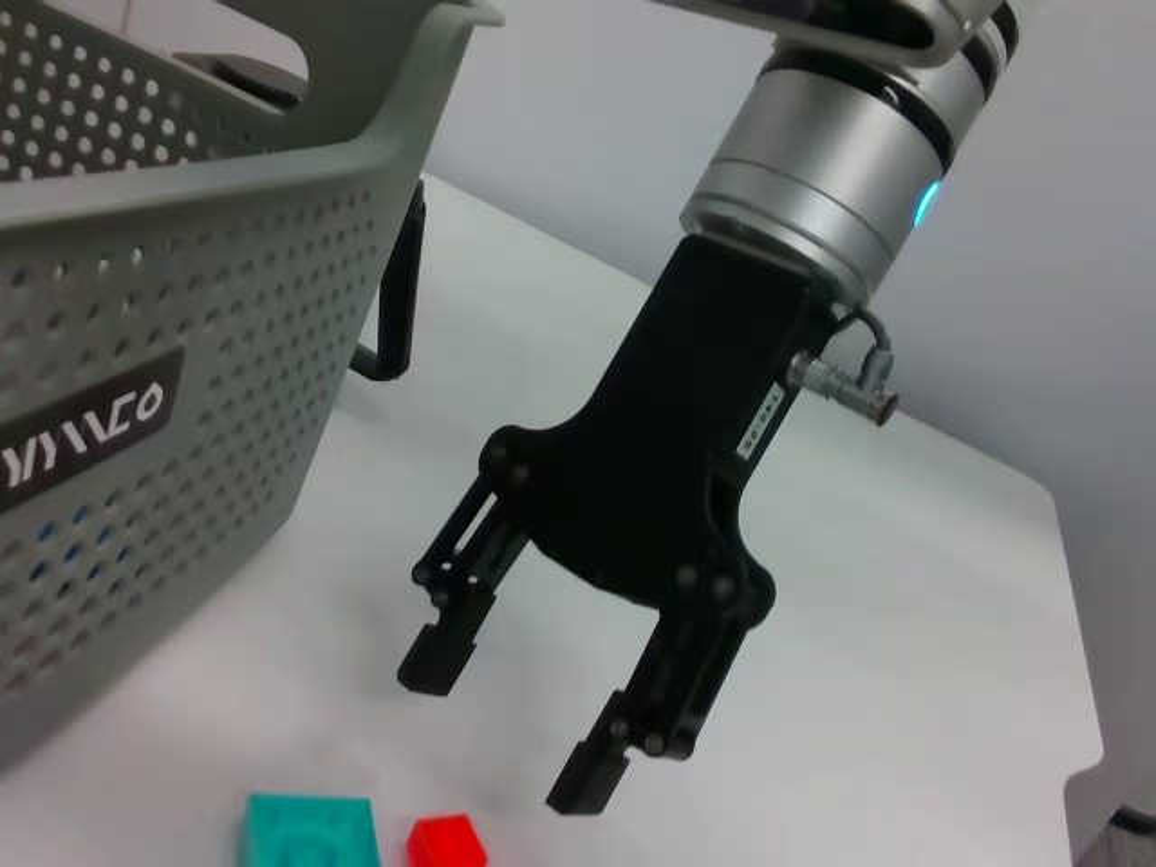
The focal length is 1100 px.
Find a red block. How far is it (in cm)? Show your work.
Position in the image: (443, 840)
Edge pixels: (409, 840), (479, 840)
Span in the image = 479 - 409 = 70 px
Actual span ≈ 1.8 cm
Distance from the camera = focal length · actual span / span in the image = 1100 · 1.8 / 70 = 28.3 cm
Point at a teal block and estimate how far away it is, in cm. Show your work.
Position in the image: (291, 831)
Edge pixels: (242, 829), (374, 829)
Span in the image = 374 - 242 = 132 px
Actual span ≈ 3.2 cm
Distance from the camera = focal length · actual span / span in the image = 1100 · 3.2 / 132 = 26.7 cm
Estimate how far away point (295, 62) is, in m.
0.737
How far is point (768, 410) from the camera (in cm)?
27.8
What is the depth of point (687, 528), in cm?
27.0
